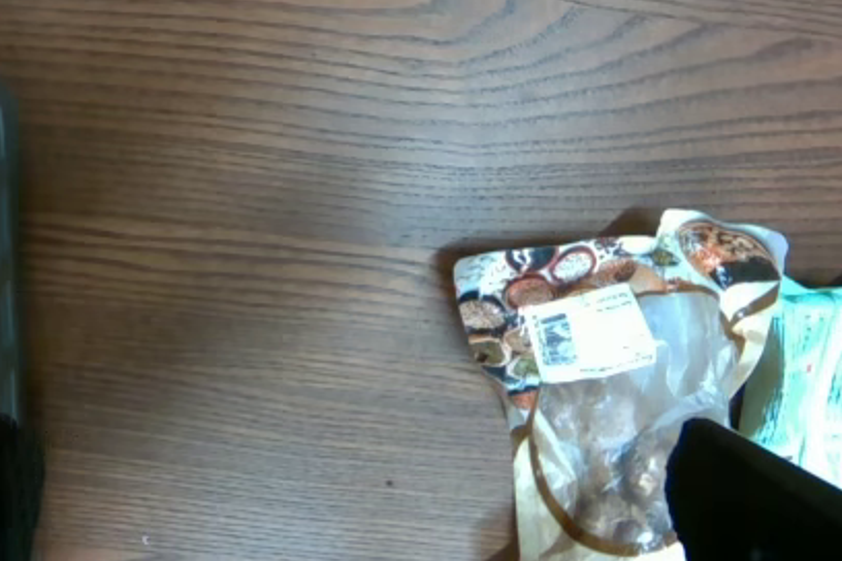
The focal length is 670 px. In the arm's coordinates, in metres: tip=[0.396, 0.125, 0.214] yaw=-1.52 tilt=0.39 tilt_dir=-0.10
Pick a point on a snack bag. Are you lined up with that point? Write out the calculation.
Snack bag: at (618, 322)
Spot straight below the gripper: (320, 248)
Gap right in the image: about 0.127 m
Gap up in the image: about -0.026 m
Image right, in the arm's axes = (cos(yaw), sin(yaw)) = (cos(-1.52), sin(-1.52)) = (0.051, -0.999)
Image up, in the arm's axes = (-sin(yaw), cos(yaw)) = (0.999, 0.051)
Move = gap right * image right + gap up * image up = 0.127 * (0.051, -0.999) + (-0.026) * (0.999, 0.051) = (-0.019, -0.128) m
Goal = tip + move = (0.396, 0.125) + (-0.019, -0.128) = (0.377, -0.003) m
Distance to move = sqrt((-0.019)^2 + (-0.128)^2) = 0.129 m
Lined up (within 0.02 m)? 0.129 >= 0.02, so no
